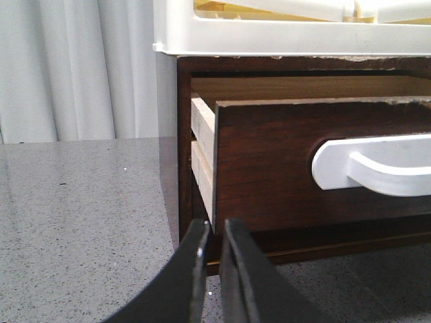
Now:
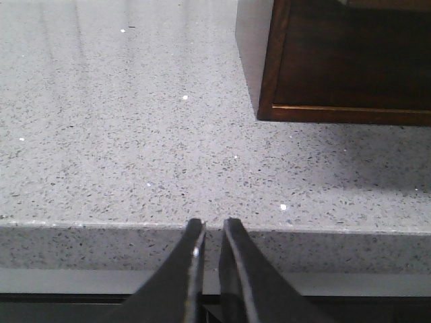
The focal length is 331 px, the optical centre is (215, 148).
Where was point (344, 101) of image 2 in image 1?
hidden
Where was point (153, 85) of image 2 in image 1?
[84, 255]
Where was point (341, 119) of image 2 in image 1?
hidden
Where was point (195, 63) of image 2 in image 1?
[124, 219]
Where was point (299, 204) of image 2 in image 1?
out of view
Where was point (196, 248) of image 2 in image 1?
on the gripper
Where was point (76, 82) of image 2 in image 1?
[8, 264]
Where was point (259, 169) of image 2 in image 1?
out of view
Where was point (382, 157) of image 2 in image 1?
hidden
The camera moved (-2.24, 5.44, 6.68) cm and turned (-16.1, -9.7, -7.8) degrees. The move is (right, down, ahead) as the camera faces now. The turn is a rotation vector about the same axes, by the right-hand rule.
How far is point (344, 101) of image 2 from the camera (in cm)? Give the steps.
Match in image 1: hidden, so can't triangulate
Estimated depth: about 27.1 cm
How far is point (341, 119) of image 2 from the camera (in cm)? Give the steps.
Match in image 1: hidden, so can't triangulate
Estimated depth: about 27.8 cm
